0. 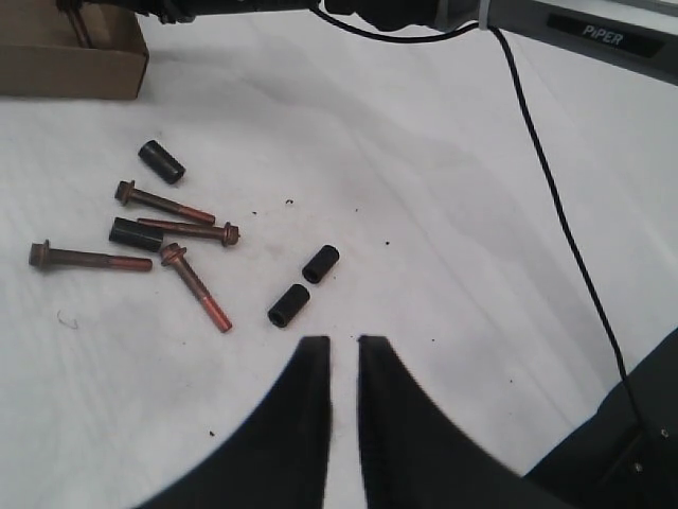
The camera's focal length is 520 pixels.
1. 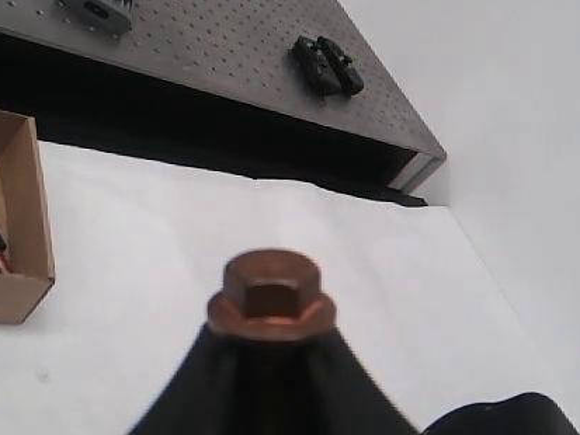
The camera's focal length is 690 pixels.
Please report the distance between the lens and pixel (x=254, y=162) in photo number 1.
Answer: 80.4 cm
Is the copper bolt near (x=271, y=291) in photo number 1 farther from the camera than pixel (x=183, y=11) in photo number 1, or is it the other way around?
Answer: pixel (x=183, y=11) in photo number 1
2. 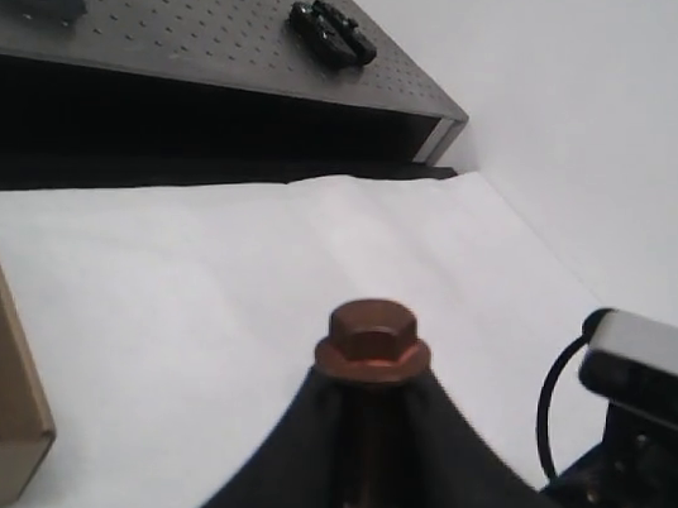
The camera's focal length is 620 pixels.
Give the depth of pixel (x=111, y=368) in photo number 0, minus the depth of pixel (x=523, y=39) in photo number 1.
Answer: -61.0 cm
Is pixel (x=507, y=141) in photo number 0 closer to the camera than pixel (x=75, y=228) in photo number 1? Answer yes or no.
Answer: no
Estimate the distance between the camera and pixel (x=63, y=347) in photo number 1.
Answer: 46.6 cm
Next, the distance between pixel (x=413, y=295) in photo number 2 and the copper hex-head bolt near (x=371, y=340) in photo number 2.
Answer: 45.9 cm
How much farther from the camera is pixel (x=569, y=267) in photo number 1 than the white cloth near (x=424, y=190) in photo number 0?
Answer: 30.4 cm
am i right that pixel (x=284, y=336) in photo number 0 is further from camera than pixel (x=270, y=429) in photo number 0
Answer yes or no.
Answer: yes
